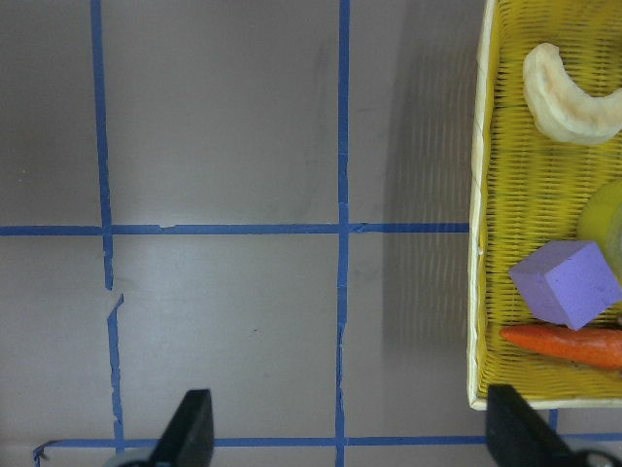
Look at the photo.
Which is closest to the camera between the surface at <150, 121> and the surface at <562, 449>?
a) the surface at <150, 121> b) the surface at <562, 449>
b
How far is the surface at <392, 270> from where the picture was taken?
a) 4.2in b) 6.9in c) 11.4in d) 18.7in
d
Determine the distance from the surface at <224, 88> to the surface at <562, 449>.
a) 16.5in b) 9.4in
a
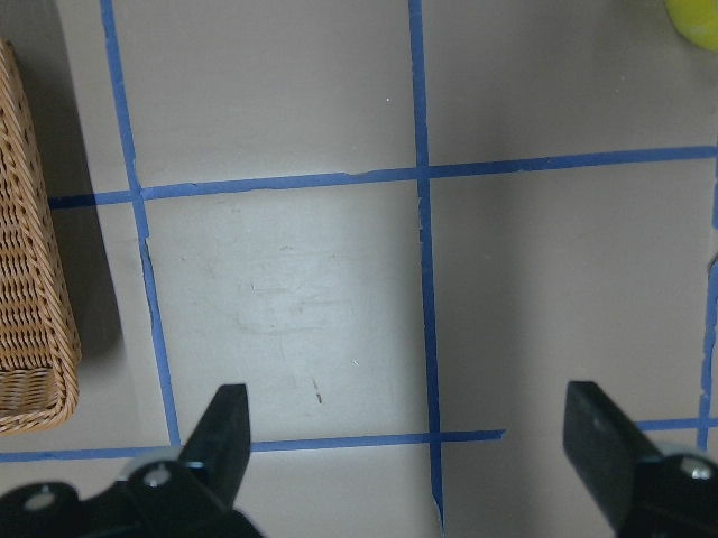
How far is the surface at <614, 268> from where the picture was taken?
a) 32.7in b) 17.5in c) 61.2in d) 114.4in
b
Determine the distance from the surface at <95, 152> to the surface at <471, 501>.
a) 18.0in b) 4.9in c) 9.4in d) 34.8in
a
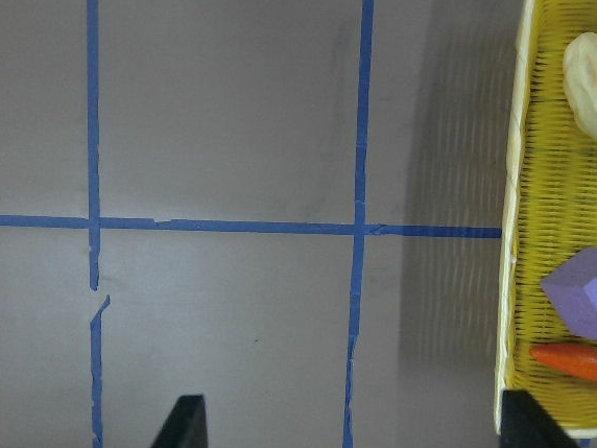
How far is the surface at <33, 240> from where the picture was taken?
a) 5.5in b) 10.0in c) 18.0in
c
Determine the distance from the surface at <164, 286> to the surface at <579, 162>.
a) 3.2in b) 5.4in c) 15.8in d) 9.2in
c
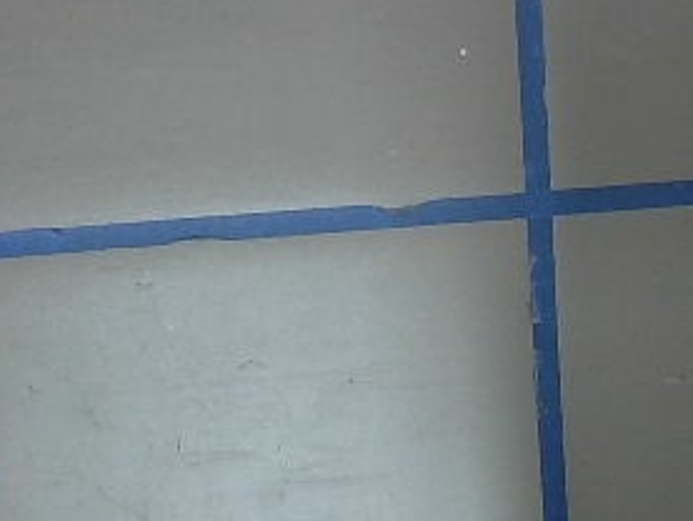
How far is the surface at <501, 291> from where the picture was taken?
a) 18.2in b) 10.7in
a
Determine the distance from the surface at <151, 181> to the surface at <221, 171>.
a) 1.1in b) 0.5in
a
